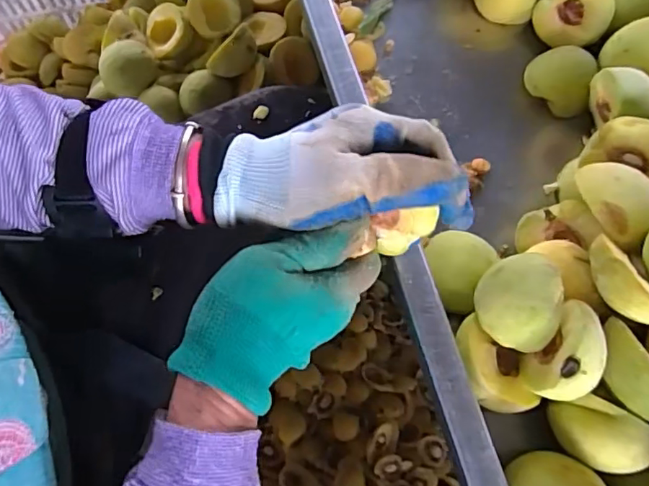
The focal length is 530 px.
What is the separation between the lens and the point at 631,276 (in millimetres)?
295

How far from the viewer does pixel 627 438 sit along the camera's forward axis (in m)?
0.304

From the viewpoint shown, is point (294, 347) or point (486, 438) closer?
point (294, 347)

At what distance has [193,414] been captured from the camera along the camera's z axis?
0.242 metres

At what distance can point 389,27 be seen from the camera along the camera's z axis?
1.392 feet

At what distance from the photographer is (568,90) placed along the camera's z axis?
402 millimetres

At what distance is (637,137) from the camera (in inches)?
13.35

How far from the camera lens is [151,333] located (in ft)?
1.263

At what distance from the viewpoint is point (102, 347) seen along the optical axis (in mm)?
359

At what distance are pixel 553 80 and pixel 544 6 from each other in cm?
7.0

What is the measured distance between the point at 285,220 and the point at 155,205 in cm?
7.3

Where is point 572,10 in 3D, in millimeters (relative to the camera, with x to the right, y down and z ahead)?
(193, -183, 411)

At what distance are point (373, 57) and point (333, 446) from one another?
42.3 cm

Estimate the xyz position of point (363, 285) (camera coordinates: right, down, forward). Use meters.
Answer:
(0.019, 0.021, 0.282)

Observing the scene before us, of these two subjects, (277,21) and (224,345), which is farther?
(277,21)

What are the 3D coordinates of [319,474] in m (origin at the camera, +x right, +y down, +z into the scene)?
(-0.008, 0.247, 0.601)

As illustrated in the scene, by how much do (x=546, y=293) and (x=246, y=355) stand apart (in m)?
0.167

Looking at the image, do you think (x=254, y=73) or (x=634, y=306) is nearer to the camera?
(x=634, y=306)

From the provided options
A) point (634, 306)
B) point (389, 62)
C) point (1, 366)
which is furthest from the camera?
point (389, 62)

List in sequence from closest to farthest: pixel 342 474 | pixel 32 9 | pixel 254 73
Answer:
1. pixel 254 73
2. pixel 342 474
3. pixel 32 9

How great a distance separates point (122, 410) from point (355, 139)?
257 mm

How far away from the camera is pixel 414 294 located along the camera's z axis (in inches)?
12.66

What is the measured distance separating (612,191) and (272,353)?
218mm
